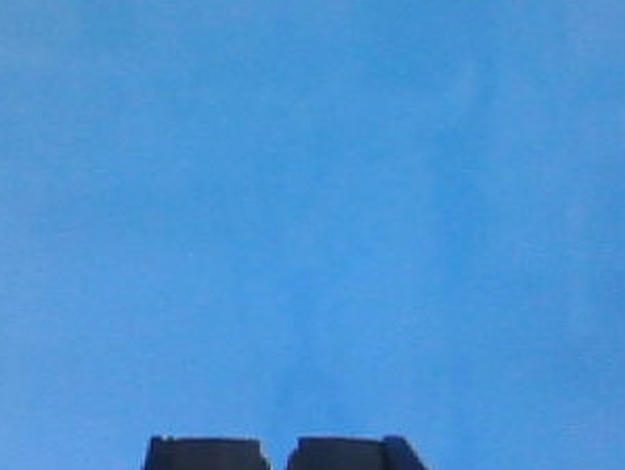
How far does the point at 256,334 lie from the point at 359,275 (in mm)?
50

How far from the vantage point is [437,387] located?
0.437m

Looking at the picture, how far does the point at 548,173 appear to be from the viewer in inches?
15.36

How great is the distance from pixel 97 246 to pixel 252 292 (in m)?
0.064

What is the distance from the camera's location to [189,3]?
362 millimetres

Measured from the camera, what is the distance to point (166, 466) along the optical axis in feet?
0.338

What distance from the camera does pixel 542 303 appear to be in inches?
16.42

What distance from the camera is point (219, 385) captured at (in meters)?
0.438

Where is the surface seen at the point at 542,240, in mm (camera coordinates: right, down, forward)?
(88, 2, 404)

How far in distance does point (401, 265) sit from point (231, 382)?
3.55 inches

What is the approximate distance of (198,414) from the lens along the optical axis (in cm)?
44.5

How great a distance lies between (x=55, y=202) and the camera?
15.73 inches

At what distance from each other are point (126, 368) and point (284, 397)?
6.8 centimetres

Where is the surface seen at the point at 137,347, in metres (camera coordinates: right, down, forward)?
(-0.073, 0.047, 0.430)

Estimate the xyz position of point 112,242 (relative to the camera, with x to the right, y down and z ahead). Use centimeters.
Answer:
(-7.9, 0.3, 40.7)

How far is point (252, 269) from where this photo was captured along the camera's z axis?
41.2 cm

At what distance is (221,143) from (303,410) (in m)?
0.126
